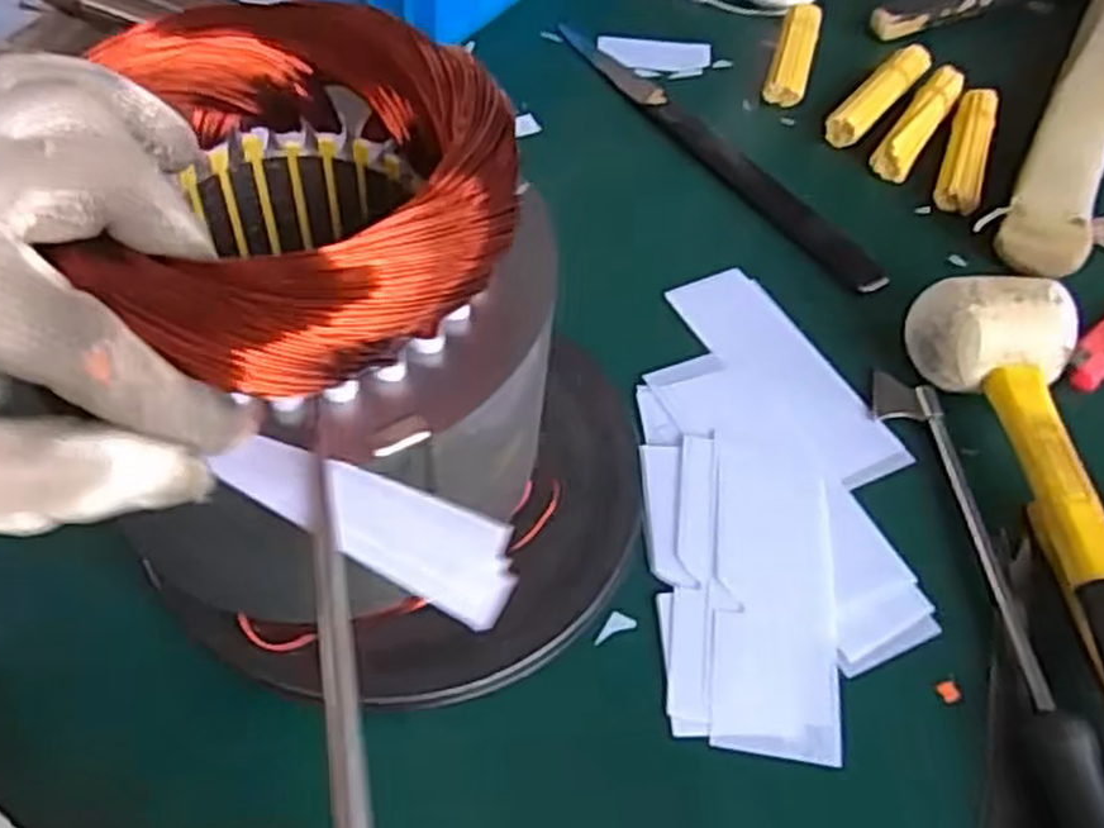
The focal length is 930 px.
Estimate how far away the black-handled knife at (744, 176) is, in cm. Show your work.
Edges: (570, 27), (878, 290)
Real size across the line of sight: about 23.0 cm
Size in pixels = sqrt((878 - 570)^2 + (290 - 27)^2) = 405 px
Depth = focal length * real size / size in pixels = 930 * 23.0 / 405 = 52.8 cm
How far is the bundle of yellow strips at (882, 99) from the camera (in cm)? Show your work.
Edges: (827, 143), (924, 47)
Real size across the line of sight: about 8.0 cm
Size in pixels = sqrt((924 - 827)^2 + (143 - 47)^2) = 136 px
Depth = focal length * real size / size in pixels = 930 * 8.0 / 136 = 54.7 cm
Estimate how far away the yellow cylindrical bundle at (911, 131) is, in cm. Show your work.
Edges: (955, 67), (880, 179)
Real size across the line of sight: about 7.7 cm
Size in pixels = sqrt((955 - 880)^2 + (179 - 67)^2) = 135 px
Depth = focal length * real size / size in pixels = 930 * 7.7 / 135 = 53.0 cm
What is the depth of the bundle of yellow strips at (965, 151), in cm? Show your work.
Edges: (979, 87), (953, 214)
Real size across the line of sight: about 7.1 cm
Size in pixels = sqrt((979 - 953)^2 + (214 - 87)^2) = 130 px
Depth = focal length * real size / size in pixels = 930 * 7.1 / 130 = 50.8 cm
